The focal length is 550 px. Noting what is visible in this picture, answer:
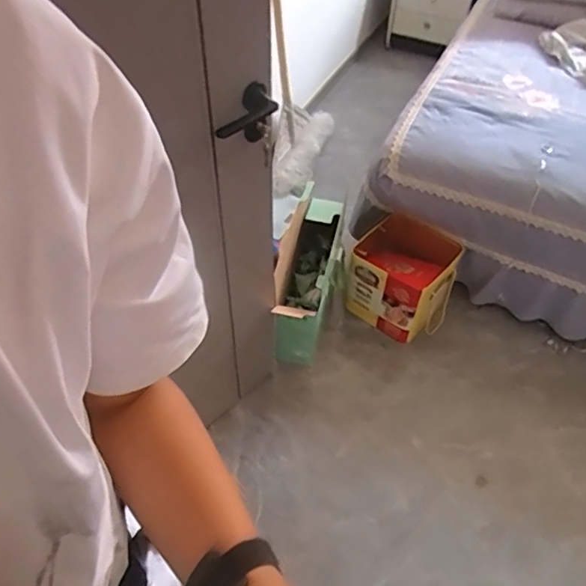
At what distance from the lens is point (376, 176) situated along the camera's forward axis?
1.505 meters

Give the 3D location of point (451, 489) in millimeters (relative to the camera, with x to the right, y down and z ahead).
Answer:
(387, 478, 1316)

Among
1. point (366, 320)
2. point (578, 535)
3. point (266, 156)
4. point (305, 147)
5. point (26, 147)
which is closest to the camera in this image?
point (26, 147)

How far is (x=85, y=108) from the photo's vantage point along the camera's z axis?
244 millimetres

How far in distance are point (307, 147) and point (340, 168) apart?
0.150 m

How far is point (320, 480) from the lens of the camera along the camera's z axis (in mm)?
1379

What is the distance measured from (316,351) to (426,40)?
138.4 cm

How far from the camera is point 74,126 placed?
24.0 centimetres

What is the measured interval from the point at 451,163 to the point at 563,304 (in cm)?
49.7

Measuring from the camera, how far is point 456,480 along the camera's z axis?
1.333 metres

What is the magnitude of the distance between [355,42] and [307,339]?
1.345m

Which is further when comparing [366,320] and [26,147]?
[366,320]

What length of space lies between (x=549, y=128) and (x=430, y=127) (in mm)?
308

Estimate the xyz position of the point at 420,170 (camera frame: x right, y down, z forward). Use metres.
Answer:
(0.338, -0.323, 1.446)

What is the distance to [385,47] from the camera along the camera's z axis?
225.1 cm

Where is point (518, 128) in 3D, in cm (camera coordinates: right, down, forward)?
(60.0, -43.8, 145.9)

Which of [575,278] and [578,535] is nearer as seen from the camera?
[578,535]

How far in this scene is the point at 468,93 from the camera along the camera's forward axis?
60.28 inches

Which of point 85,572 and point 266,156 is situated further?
point 266,156

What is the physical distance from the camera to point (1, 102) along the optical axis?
8.81 inches

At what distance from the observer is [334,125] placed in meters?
2.121

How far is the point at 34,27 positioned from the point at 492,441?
140.9cm

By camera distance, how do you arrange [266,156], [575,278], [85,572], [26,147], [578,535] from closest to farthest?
[26,147] → [85,572] → [266,156] → [578,535] → [575,278]
